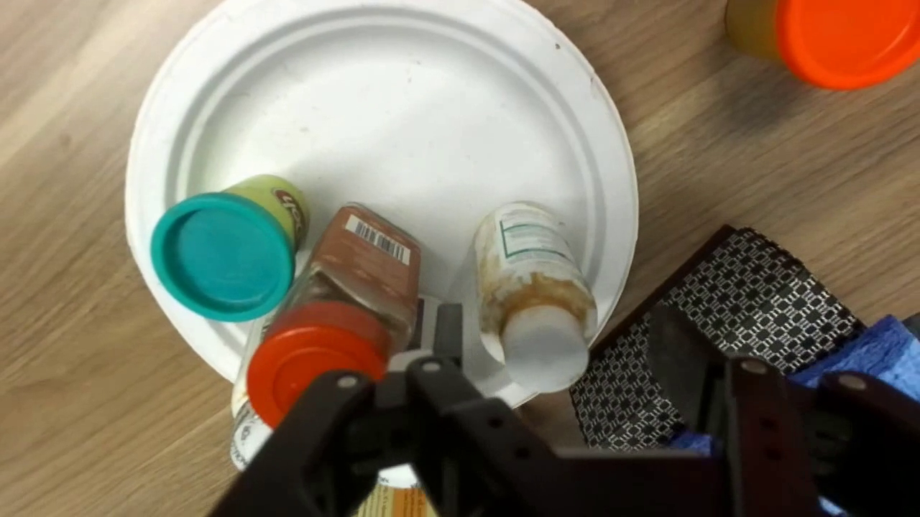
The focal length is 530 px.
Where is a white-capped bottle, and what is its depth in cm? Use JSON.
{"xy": [537, 307], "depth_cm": 17.0}
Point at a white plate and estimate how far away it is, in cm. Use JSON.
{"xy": [422, 106], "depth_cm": 22.4}
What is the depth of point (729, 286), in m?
0.22
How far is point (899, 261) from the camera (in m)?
0.26
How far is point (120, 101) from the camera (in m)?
0.22
